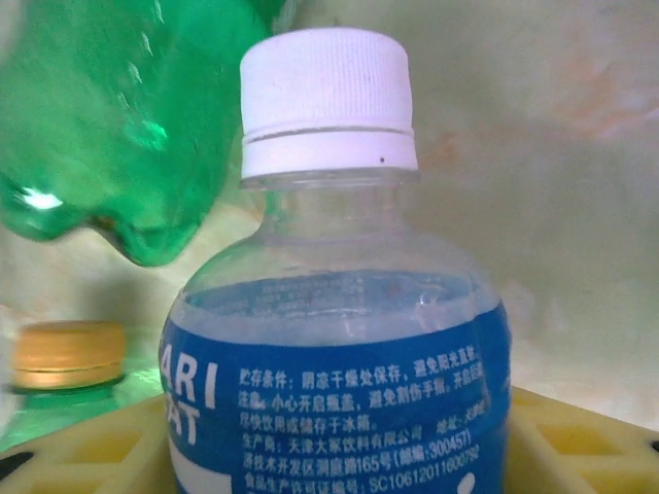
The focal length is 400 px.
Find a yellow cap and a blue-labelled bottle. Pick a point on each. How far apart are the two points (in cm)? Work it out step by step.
Yellow cap: pixel (63, 354), depth: about 11.5 cm
Blue-labelled bottle: pixel (335, 350), depth: about 4.8 cm
Gap across the image: about 8.1 cm
Depth gap = 11.5 - 4.8 = 6.7 cm
Total distance = sqrt(gap across the image^2 + depth gap^2) = sqrt(8.1^2 + 6.7^2) = 10.5 cm
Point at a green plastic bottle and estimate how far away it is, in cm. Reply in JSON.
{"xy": [119, 100], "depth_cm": 8.8}
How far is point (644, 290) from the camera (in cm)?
12.8
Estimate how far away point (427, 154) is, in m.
0.132
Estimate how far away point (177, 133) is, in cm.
9.7
